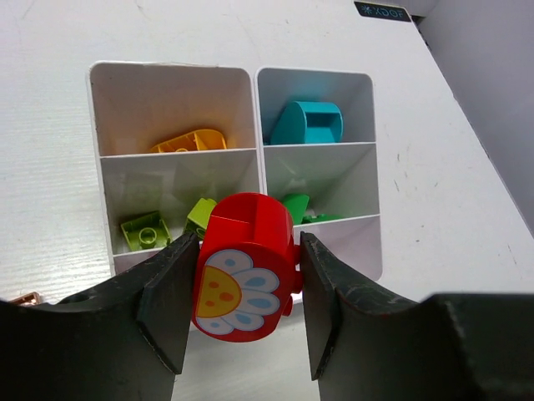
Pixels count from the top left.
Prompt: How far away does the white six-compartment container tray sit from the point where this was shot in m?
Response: 0.212 metres

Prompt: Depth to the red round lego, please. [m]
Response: 0.124 metres

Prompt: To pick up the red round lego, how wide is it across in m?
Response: 0.040 metres

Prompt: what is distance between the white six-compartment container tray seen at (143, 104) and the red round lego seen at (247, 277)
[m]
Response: 0.146 metres

